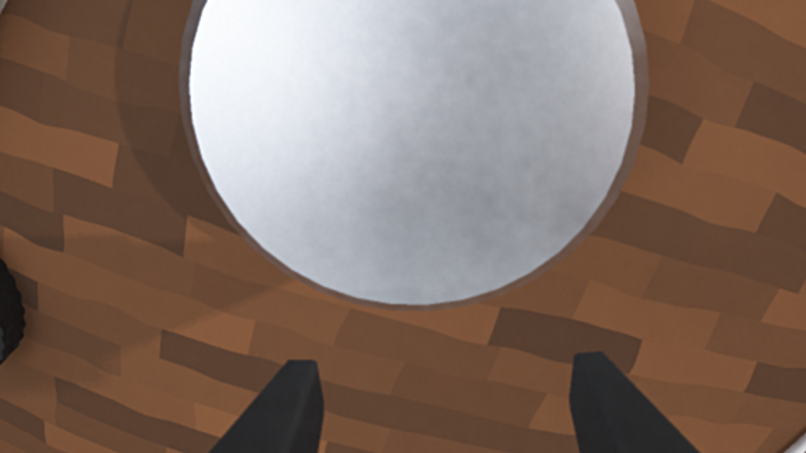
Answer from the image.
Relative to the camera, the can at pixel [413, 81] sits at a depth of 3.9in.
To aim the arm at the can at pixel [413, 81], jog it 0.2in left and 1.5in up.
